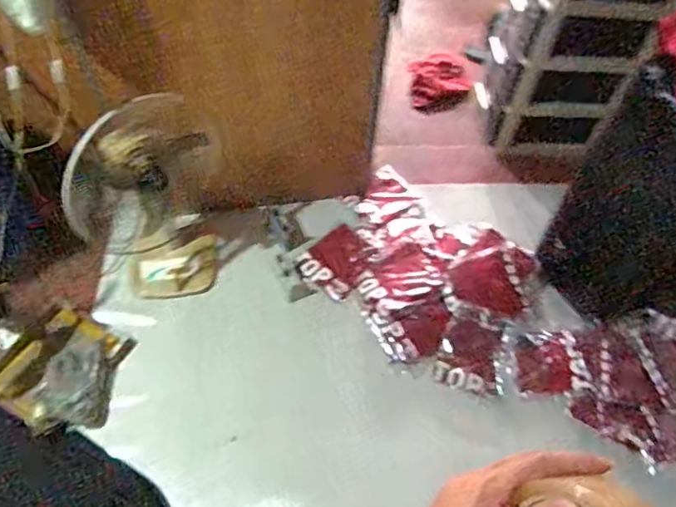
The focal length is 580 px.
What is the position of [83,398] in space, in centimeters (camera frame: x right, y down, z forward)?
(-65.3, 37.2, 148.8)

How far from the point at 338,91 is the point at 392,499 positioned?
1093 millimetres

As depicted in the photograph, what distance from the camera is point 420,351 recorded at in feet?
5.205

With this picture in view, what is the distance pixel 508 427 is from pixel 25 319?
1319mm

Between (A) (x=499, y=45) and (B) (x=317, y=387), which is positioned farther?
(A) (x=499, y=45)

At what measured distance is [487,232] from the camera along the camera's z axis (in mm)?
1692

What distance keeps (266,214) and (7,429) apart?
0.879m

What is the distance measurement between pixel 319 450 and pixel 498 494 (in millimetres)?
1209

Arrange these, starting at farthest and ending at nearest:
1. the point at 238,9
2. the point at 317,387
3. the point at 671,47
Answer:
the point at 317,387
the point at 238,9
the point at 671,47

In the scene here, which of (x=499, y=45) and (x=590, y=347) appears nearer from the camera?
(x=590, y=347)

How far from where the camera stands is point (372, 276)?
1695 mm

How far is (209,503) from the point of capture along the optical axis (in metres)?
1.411

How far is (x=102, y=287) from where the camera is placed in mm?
1664

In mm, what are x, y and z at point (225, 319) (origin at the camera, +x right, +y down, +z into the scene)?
(-325, 192, 1679)

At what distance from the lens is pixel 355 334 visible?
63.39 inches

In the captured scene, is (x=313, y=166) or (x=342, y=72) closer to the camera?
(x=342, y=72)

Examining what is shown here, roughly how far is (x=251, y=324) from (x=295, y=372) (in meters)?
0.197

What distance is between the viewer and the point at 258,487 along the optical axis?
1.445 m

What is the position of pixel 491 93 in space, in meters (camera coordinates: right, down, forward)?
(0.544, -0.566, 2.042)

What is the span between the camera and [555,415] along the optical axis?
154.5 cm

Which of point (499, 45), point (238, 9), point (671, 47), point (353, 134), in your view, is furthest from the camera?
point (499, 45)

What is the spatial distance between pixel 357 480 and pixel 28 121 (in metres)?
1.248

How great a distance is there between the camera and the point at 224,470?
1.454 meters
